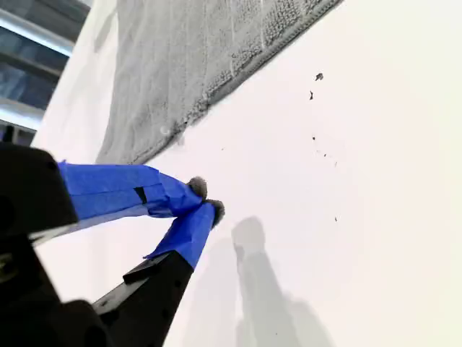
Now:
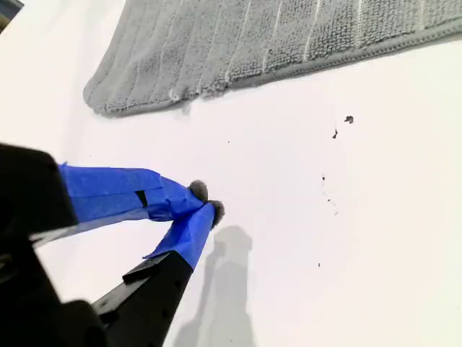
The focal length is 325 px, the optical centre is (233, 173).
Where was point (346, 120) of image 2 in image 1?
[317, 78]
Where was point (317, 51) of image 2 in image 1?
[272, 35]
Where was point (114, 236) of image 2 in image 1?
hidden
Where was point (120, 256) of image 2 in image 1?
hidden
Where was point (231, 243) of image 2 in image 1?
[249, 238]
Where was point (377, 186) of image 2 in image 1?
[363, 120]
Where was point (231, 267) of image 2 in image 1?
[256, 261]
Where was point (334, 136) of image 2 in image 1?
[311, 98]
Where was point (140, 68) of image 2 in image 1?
[135, 125]
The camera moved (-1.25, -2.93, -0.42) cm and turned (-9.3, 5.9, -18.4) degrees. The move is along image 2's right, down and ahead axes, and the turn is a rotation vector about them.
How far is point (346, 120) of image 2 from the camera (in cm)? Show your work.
Match in image 1: (317, 78)
Lens distortion: small
With the camera's turn undone = (317, 78) rotated by (9.3, -5.9, 18.4) degrees = (321, 50)
Parallax in y = 50 - 120 = -70 px
Pixels from centre = 50 - 173 = -123 px
Depth = (focal length * move down - pixels from centre * move ahead) / parallax = (325 * (-2.93) - (-123) * (-0.42)) / (-70) = (-952.25 - 51.66) / (-70) = -1003.91 / (-70) = 14.3 cm
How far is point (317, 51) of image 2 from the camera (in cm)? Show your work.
Match in image 1: (272, 35)
Lens distortion: small
With the camera's turn undone = (272, 35) rotated by (9.3, -5.9, 18.4) degrees = (294, -13)
Parallax in y = -13 - 51 = -64 px
Pixels from centre = -13 - 173 = -186 px
Depth = (focal length * move down - pixels from centre * move ahead) / parallax = (325 * (-2.93) - (-186) * (-0.42)) / (-64) = (-952.25 - 78.12) / (-64) = -1030.37 / (-64) = 16.1 cm
